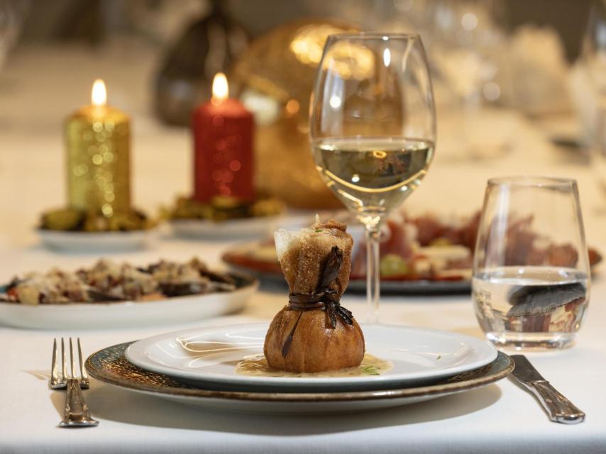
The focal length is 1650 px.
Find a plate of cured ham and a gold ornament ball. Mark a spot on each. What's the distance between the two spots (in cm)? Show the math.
Plate of cured ham: pixel (413, 255), depth ≈ 143.0 cm
Gold ornament ball: pixel (286, 108), depth ≈ 194.9 cm
Difference across the image ≈ 20.1 cm
Depth difference = 194.9 - 143.0 = 51.9 cm
Straight-line distance = √(difference across the image² + depth difference²) = √(20.1² + 51.9²) = 55.7 cm
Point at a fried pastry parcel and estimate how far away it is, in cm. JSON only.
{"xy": [314, 302], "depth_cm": 105.0}
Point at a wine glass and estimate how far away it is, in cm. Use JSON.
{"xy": [373, 128], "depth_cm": 121.6}
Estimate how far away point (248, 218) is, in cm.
178.3
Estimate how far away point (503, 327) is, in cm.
117.9
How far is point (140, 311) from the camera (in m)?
1.25
